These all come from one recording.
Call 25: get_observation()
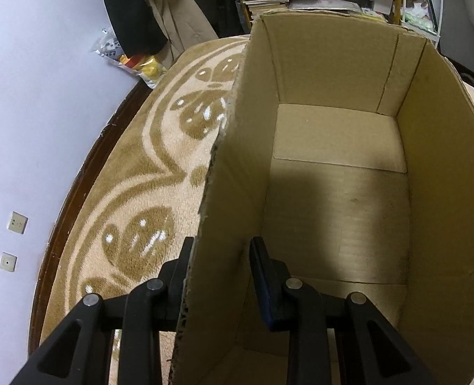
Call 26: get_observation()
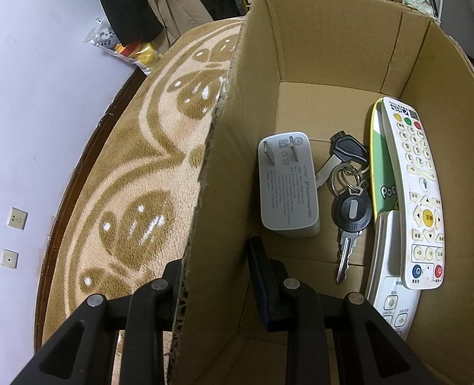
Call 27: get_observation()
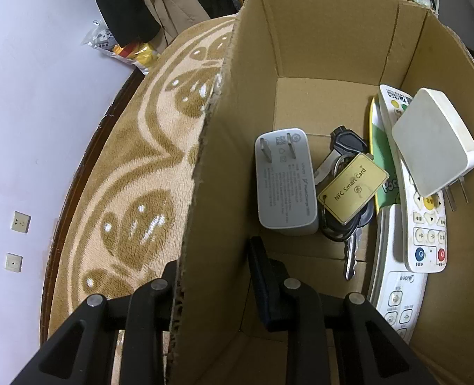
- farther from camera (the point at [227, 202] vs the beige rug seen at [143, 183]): The beige rug seen at [143, 183].
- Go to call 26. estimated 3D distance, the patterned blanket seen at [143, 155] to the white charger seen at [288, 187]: 20 cm.
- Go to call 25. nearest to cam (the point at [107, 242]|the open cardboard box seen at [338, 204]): The open cardboard box seen at [338, 204].
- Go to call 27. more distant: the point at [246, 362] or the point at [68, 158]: The point at [68, 158].
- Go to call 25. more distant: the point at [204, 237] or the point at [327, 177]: The point at [327, 177].
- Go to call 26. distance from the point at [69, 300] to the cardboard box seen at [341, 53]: 42 cm.
